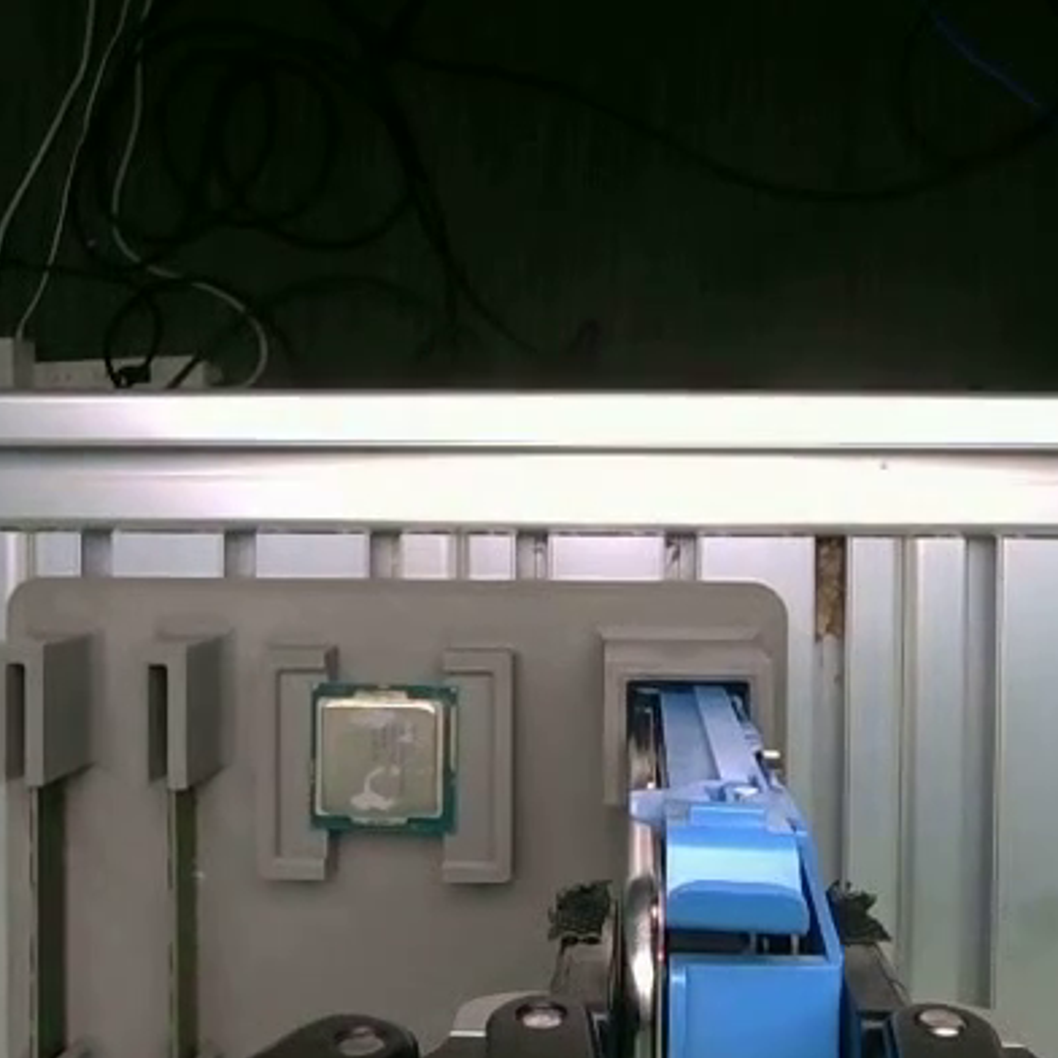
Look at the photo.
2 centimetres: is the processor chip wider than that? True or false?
True
